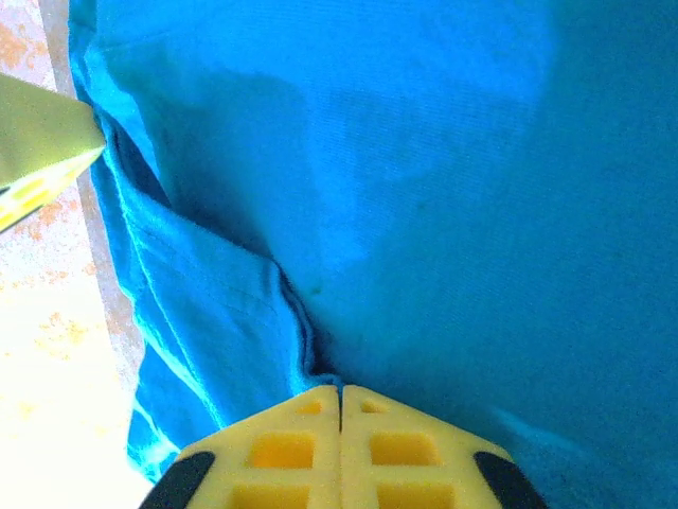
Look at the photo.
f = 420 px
**Question:** So is the spot at pixel 535,203 further from the camera than 0.09 m, would you say?
A: No
B: Yes
**Answer:** A

**Question:** Depth to the spot at pixel 306,222, please.
A: 0.065 m
B: 0.102 m
**Answer:** B

**Question:** If you stretched a string from the spot at pixel 161,148 straight to the spot at pixel 487,112, how long would it be?
A: 0.131 m
B: 0.085 m
**Answer:** A

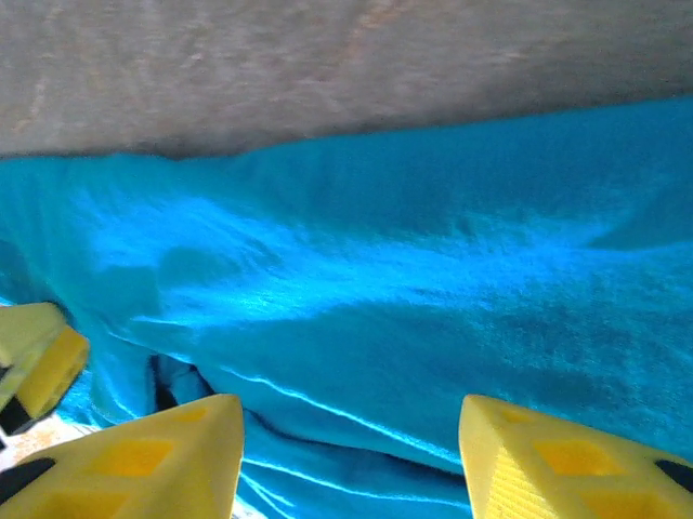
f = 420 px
**Question:** So is the spot at pixel 394,368 further from the camera than 0.08 m, would you say?
A: Yes
B: No
**Answer:** A

**Question:** Depth to the spot at pixel 535,149, please.
A: 0.149 m
B: 0.078 m
**Answer:** B

**Question:** If you stretched a string from the spot at pixel 535,149 straight to the spot at pixel 289,403, how long would it be?
A: 0.135 m
B: 0.083 m
**Answer:** A

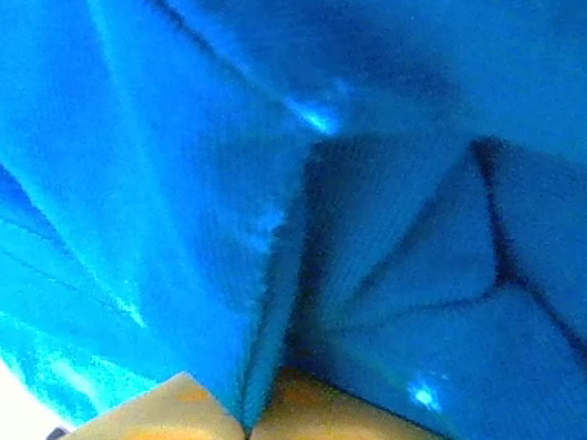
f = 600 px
**Question:** So is the spot at pixel 405,353 further from the camera than 0.1 m, would you say?
A: No
B: Yes
**Answer:** A

**Question:** Depth to the spot at pixel 262,394, please.
A: 0.079 m
B: 0.040 m
C: 0.153 m
**Answer:** A

**Question:** If you stretched a string from the spot at pixel 356,400 straight to the spot at pixel 218,420, how long would it be?
A: 0.018 m
B: 0.008 m
C: 0.040 m
D: 0.004 m
**Answer:** A

